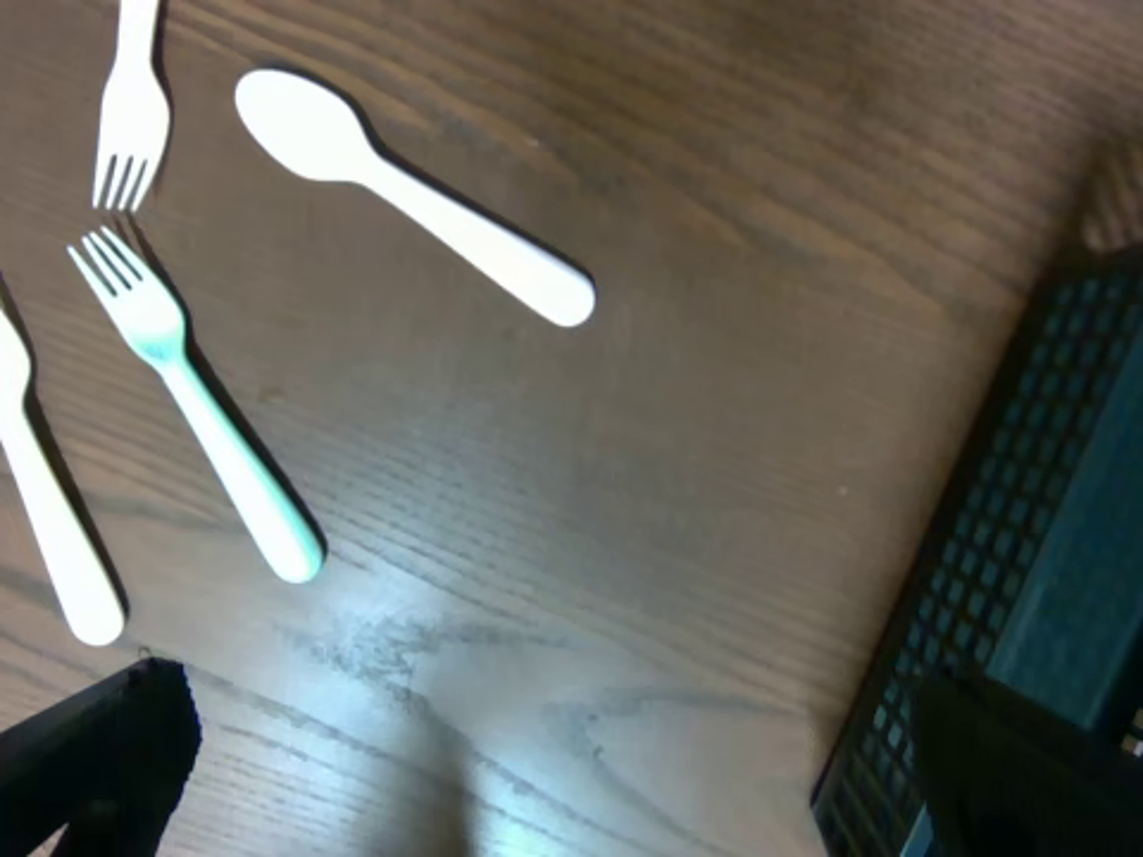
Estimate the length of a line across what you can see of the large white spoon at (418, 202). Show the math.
True span ≈ 16.6 cm
Opposite edges: (238, 82), (589, 316)
Apparent span = sqrt((589 - 238)^2 + (316 - 82)^2) = 422 px
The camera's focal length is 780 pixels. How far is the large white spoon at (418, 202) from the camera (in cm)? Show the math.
Distance = focal length * true span / apparent span = 780 * 16.6 / 422 = 30.7 cm
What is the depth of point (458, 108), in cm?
30.9
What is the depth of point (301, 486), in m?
0.32
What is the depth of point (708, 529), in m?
0.33
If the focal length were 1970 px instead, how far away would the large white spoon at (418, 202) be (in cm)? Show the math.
Distance = focal length * true span / apparent span = 1970 * 16.6 / 422 = 77.5 cm
